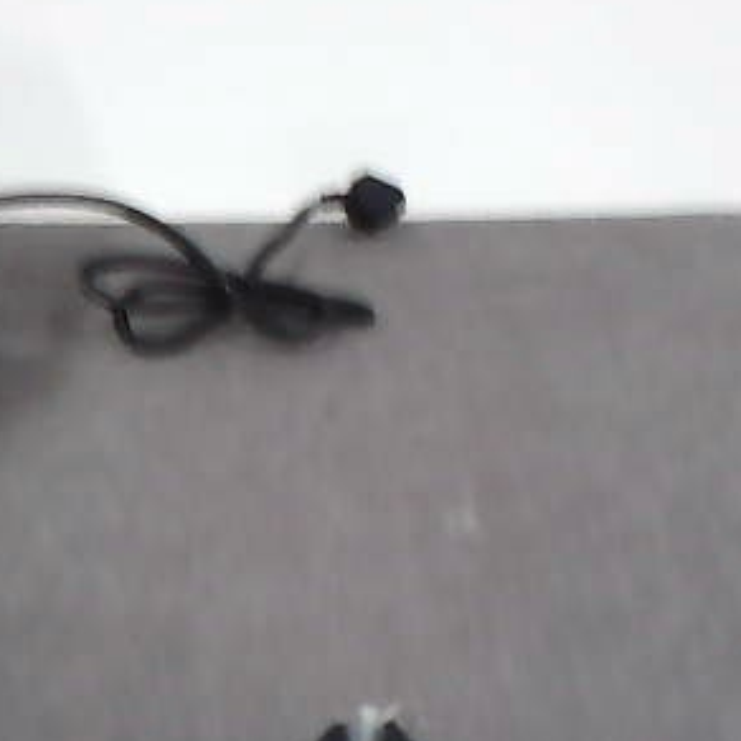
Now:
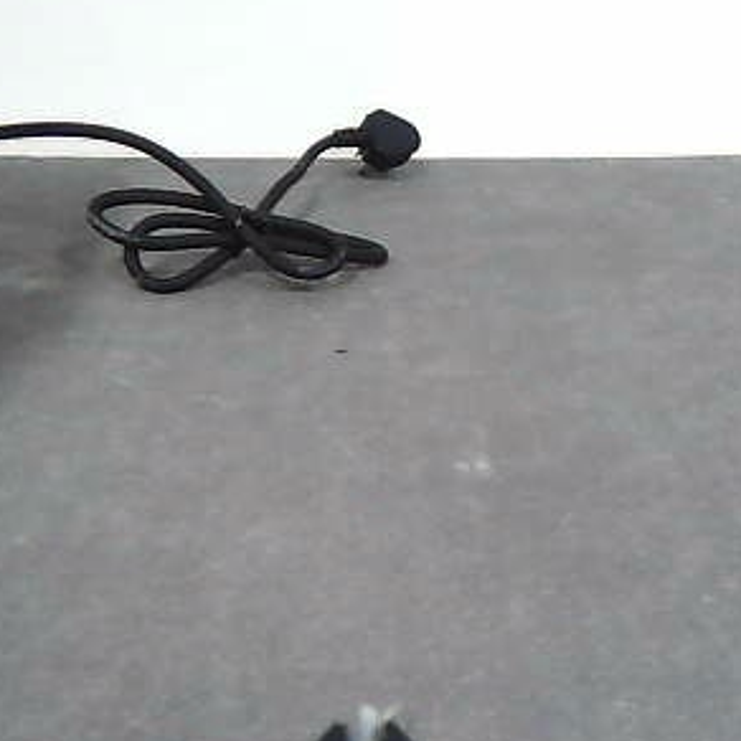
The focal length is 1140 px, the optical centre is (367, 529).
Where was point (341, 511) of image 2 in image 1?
[329, 569]
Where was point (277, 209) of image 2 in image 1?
[264, 273]
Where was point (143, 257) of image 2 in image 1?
[132, 322]
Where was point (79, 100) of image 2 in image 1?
[70, 168]
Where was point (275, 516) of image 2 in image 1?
[263, 576]
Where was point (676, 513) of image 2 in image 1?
[662, 566]
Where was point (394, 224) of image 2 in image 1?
[381, 284]
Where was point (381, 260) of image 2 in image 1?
[368, 320]
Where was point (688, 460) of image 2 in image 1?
[674, 513]
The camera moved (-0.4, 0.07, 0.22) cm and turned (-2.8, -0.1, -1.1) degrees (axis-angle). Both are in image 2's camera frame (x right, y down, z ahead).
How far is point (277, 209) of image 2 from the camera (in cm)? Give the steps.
In image 1: (264, 273)
Lens distortion: small
Without the rotation = (264, 273) rotated by (2.8, 0.1, 1.1) degrees = (270, 212)
Parallax in x = 270 - 277 = -7 px, too small to triangulate
Depth ≈ 65.2 cm
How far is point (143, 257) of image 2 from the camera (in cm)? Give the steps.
In image 1: (132, 322)
Lens distortion: small
Without the rotation = (132, 322) rotated by (2.8, 0.1, 1.1) degrees = (136, 259)
Parallax in x = 136 - 143 = -7 px, too small to triangulate
Depth ≈ 57.2 cm
